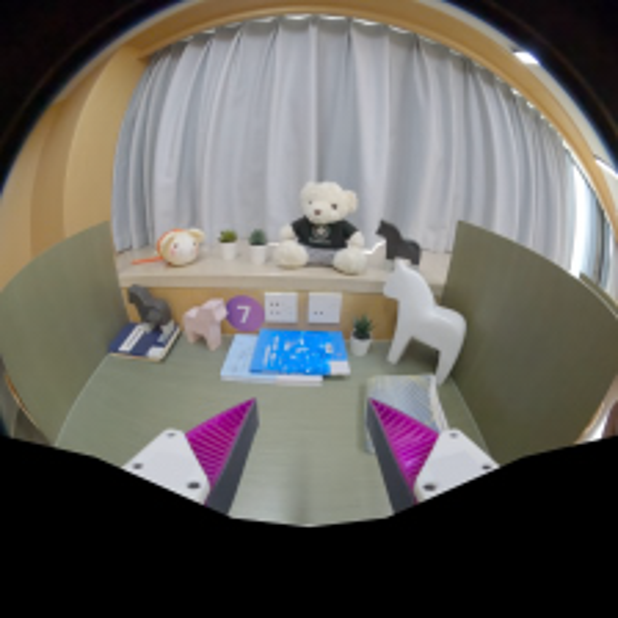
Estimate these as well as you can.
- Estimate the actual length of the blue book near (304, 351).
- 23.6 centimeters
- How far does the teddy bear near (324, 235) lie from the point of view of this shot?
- 64.5 centimeters
